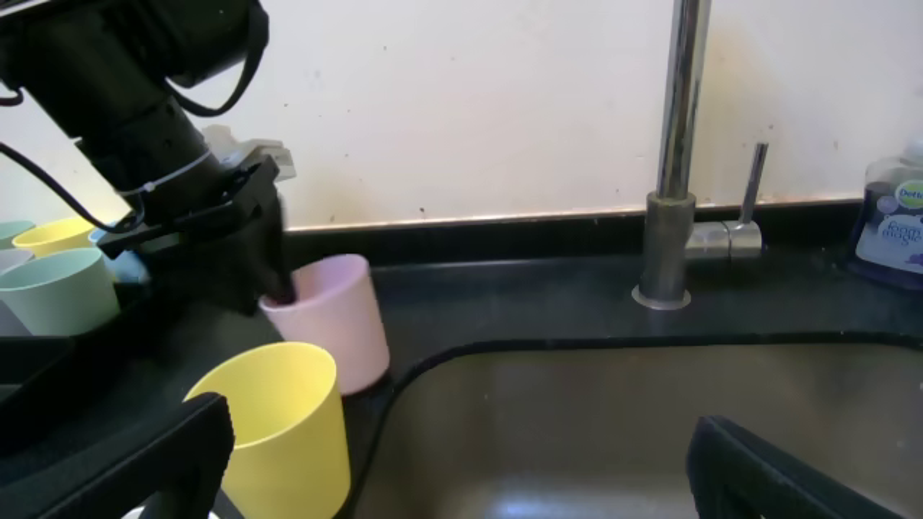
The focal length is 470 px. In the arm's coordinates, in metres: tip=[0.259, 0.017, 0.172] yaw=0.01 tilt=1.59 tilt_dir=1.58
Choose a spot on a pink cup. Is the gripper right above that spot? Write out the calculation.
Pink cup: at (332, 319)
Going straight down, the gripper lands: below the picture
Gap right in the picture ≈ -0.100 m
Gap up in the picture ≈ 0.184 m
Picture right, in the arm's axes = (cos(yaw), sin(yaw)) = (cos(0.01), sin(0.01)) = (1.000, 0.010)
Picture up, in the arm's axes = (-sin(yaw), cos(yaw)) = (-0.010, 1.000)
Move = gap right × picture right + gap up × picture up = -0.100 × (1.000, 0.010) + 0.184 × (-0.010, 1.000) = (-0.102, 0.183) m
Target = tip + move = (0.259, 0.017) + (-0.102, 0.183) = (0.157, 0.200) m
Distance to move = √((-0.102)² + 0.183²) = 0.210 m
Lined up (within 0.02 m)? 0.210 ≥ 0.02, so no
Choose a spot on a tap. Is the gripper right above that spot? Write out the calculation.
Tap: at (681, 240)
Going straight down, the gripper lands: below the picture
Gap right in the picture ≈ 0.157 m
Gap up in the picture ≈ 0.271 m
Picture right, in the arm's axes = (cos(yaw), sin(yaw)) = (cos(0.01), sin(0.01)) = (1.000, 0.010)
Picture up, in the arm's axes = (-sin(yaw), cos(yaw)) = (-0.010, 1.000)
Move = gap right × picture right + gap up × picture up = 0.157 × (1.000, 0.010) + 0.271 × (-0.010, 1.000) = (0.154, 0.273) m
Target = tip + move = (0.259, 0.017) + (0.154, 0.273) = (0.413, 0.290) m
Distance to move = √(0.154² + 0.273²) = 0.313 m
Lined up (within 0.02 m)? 0.313 ≥ 0.02, so no
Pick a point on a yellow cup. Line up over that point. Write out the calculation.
Yellow cup: at (286, 475)
Going straight down, the gripper lands: below the picture
Gap right in the picture ≈ -0.097 m
Gap up in the picture ≈ 0.077 m
Picture right, in the arm's axes = (cos(yaw), sin(yaw)) = (cos(0.01), sin(0.01)) = (1.000, 0.010)
Picture up, in the arm's axes = (-sin(yaw), cos(yaw)) = (-0.010, 1.000)
Move = gap right × picture right + gap up × picture up = -0.097 × (1.000, 0.010) + 0.077 × (-0.010, 1.000) = (-0.098, 0.076) m
Target = tip + move = (0.259, 0.017) + (-0.098, 0.076) = (0.161, 0.093) m
Distance to move = √((-0.098)² + 0.076²) = 0.124 m
Lined up already (within 0.02 m)? 0.124 ≥ 0.02, so no
